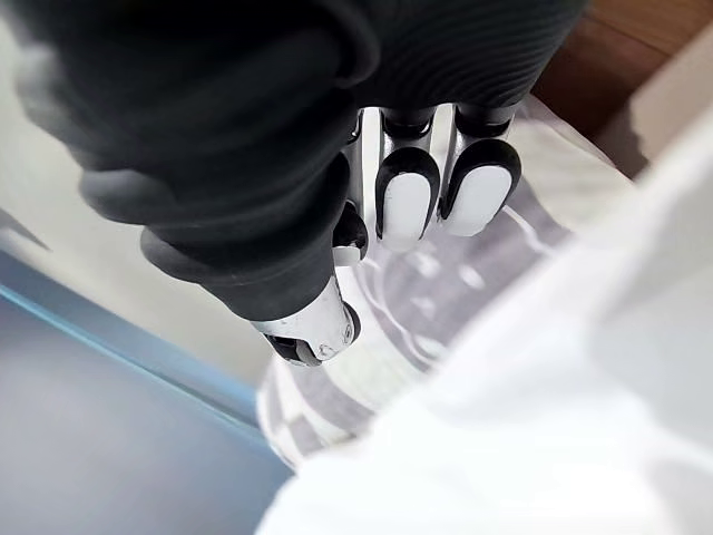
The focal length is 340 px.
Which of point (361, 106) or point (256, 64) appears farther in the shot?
point (361, 106)

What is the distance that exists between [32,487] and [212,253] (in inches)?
53.85

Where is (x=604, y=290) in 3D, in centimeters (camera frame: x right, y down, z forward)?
(11.9, 0.5, 15.7)

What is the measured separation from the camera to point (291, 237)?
0.222 ft

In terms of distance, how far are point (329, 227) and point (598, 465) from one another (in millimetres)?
164

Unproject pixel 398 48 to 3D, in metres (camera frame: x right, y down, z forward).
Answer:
(0.008, -0.038, 0.055)

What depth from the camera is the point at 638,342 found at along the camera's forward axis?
0.148m

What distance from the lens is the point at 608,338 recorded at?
0.502ft

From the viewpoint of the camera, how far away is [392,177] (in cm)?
9.7

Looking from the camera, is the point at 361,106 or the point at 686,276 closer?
the point at 361,106

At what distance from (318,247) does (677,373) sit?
0.161 meters

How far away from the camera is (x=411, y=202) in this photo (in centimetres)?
10.5

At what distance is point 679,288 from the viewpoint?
14.7 centimetres

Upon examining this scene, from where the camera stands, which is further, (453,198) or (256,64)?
(453,198)

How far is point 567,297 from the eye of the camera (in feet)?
0.546

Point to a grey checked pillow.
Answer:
(446, 301)

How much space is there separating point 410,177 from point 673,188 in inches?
5.95

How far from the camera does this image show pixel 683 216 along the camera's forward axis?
15.4 centimetres
